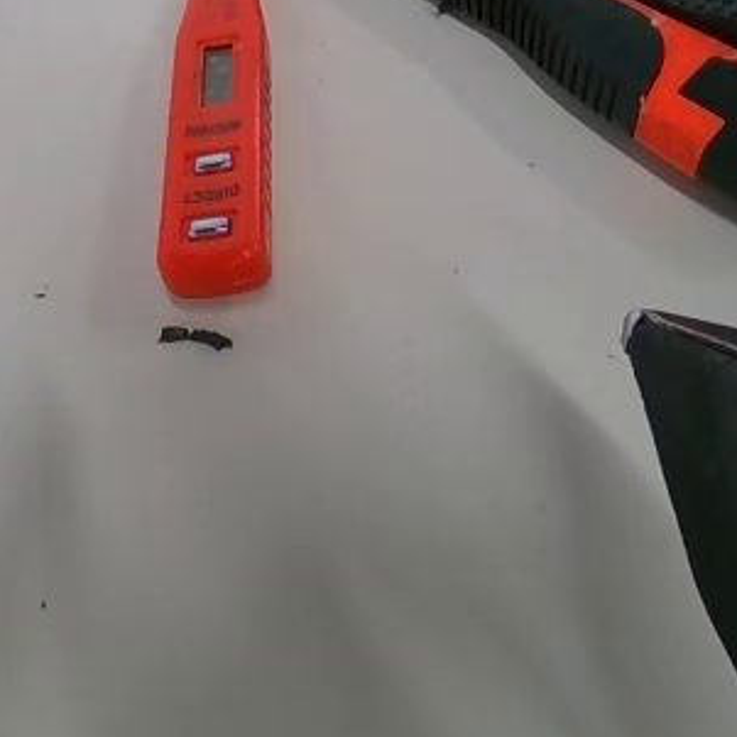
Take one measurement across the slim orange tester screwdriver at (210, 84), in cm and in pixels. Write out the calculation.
True span ≈ 1.7 cm
Opposite edges: (172, 84), (268, 84)
Span in the image = 268 − 172 = 96 px
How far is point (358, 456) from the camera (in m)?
0.137
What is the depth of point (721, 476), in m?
0.084
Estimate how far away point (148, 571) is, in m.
0.131
